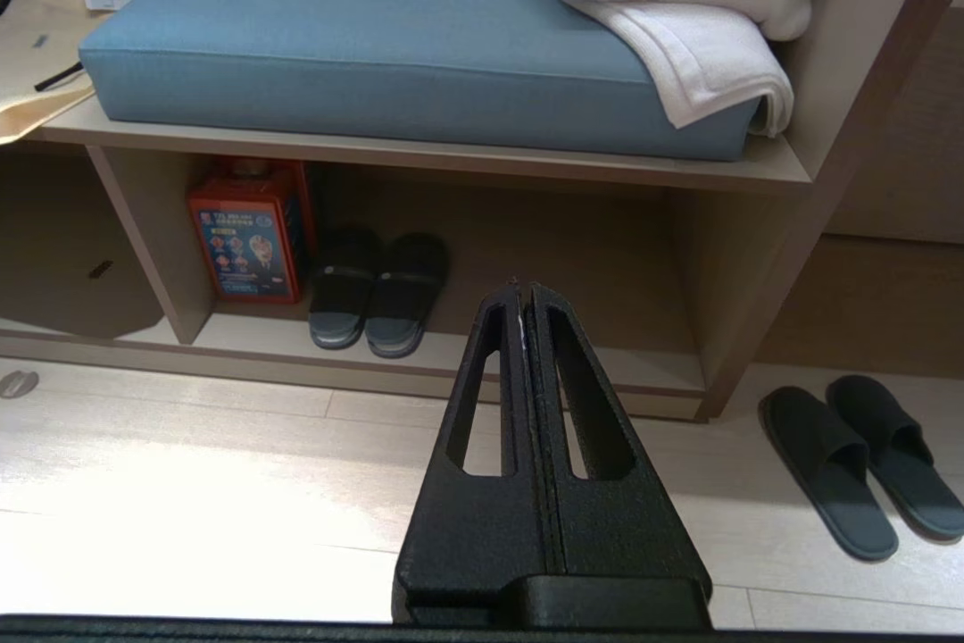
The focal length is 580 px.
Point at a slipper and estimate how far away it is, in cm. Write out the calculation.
Location: (817, 443)
Edges: (804, 491), (867, 449)
Apparent size = sqrt((867 - 804)^2 + (491 - 449)^2) = 76 px
Actual size ≈ 10.3 cm
Depth = focal length * actual size / apparent size = 580 * 10.3 / 76 = 78.6 cm
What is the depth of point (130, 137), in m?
0.64
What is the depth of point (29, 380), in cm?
90.9
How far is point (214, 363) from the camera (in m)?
0.90
